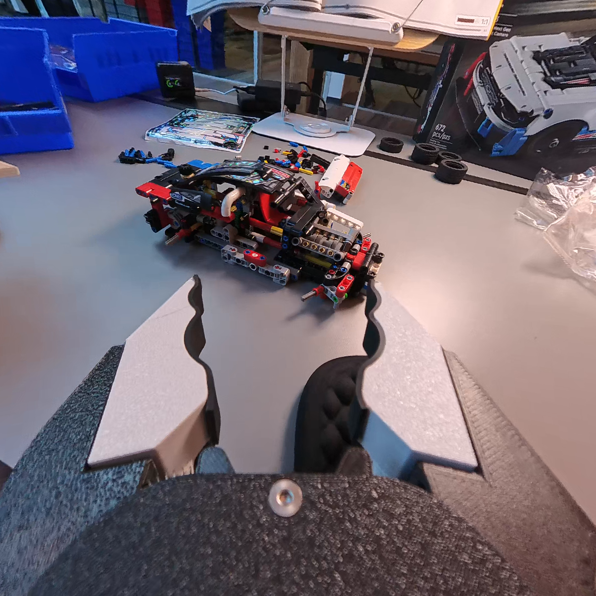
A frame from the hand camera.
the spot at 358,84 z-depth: 365 centimetres
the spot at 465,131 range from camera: 52 centimetres
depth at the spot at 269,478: 5 centimetres
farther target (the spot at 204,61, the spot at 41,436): the spot at 204,61
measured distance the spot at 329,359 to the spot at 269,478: 17 centimetres
